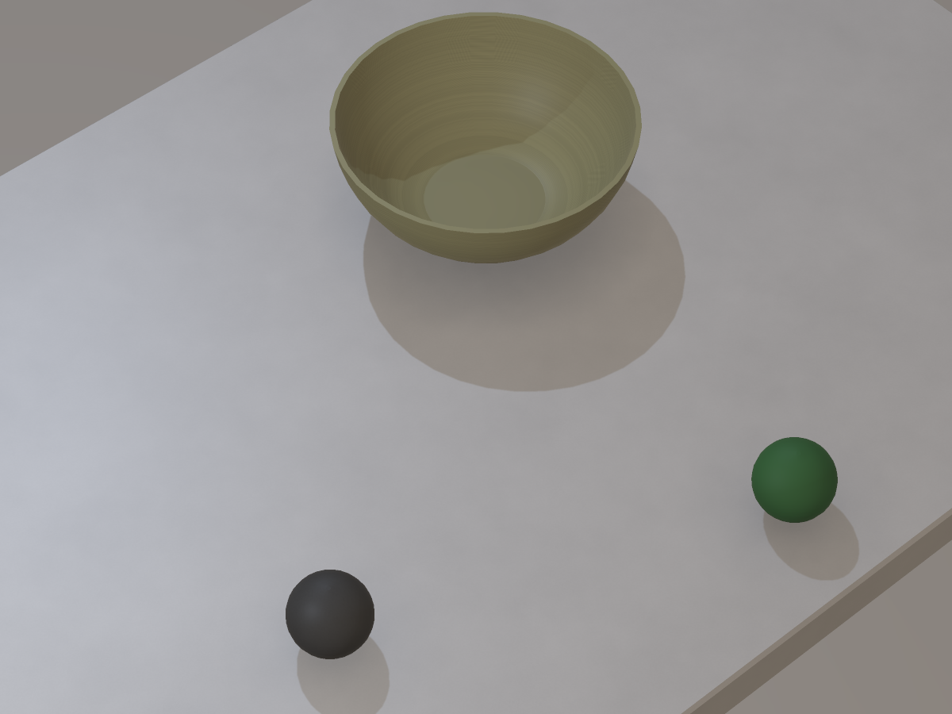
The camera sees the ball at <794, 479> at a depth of 4 ft.
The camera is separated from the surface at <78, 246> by 5 ft.
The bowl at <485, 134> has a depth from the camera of 5 ft.
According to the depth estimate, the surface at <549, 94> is 5 ft from the camera.
